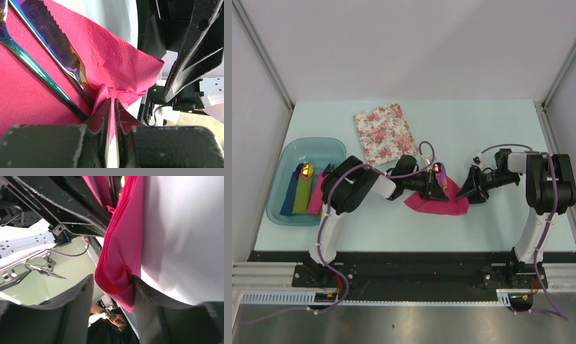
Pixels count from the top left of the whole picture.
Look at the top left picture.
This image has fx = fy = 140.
**is it lined up with the napkin at [115, 59] within 2cm or not
Return a boolean.**
False

**Quick one: lateral offset from the jaws to the utensils at [52, 45]? Tell me briefly.**
About 3.7cm left.

**What is the forward (approach-axis) distance from the jaw tips to the napkin at [115, 59]? Tell me briefly.**
2.9cm.

**Find the distance between the utensils at [52, 45] and the camera. Answer in a sentence.**
The camera is 8.7cm from the utensils at [52, 45].

